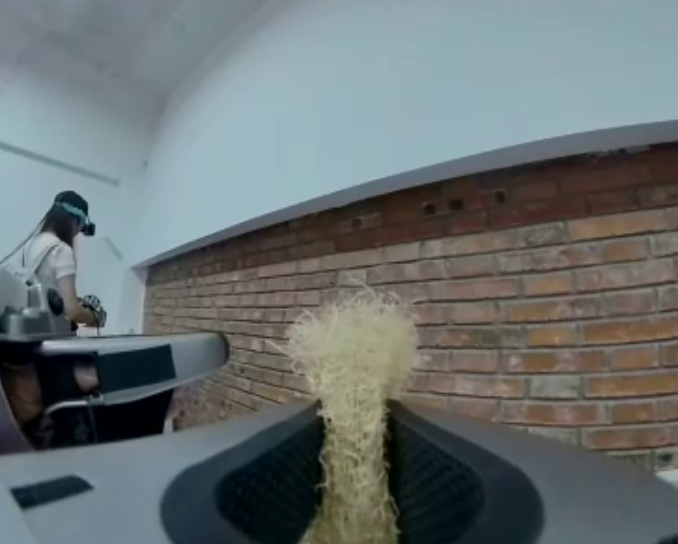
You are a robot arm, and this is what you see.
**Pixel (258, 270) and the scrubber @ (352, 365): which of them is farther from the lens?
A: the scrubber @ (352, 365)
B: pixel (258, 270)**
B: pixel (258, 270)

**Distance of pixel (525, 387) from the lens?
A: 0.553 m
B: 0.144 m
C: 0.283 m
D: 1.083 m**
A: 0.553 m

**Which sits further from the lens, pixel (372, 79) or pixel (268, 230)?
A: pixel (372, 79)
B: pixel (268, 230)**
B: pixel (268, 230)

